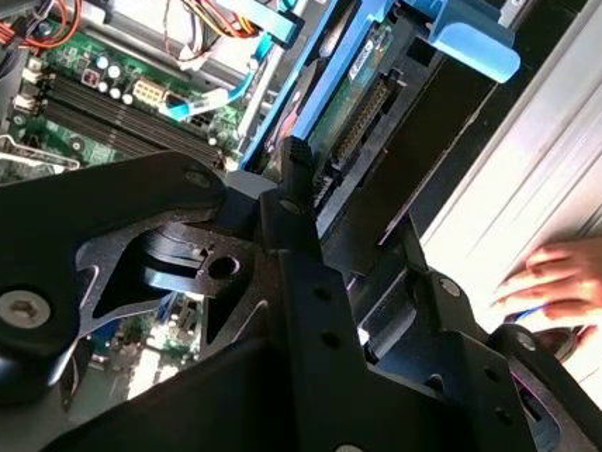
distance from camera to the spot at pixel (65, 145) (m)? 0.419 m.
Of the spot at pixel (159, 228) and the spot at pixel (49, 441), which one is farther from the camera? The spot at pixel (159, 228).
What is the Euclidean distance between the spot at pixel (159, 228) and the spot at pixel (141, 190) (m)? 0.008 m.
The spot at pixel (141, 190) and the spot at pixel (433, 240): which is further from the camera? The spot at pixel (433, 240).
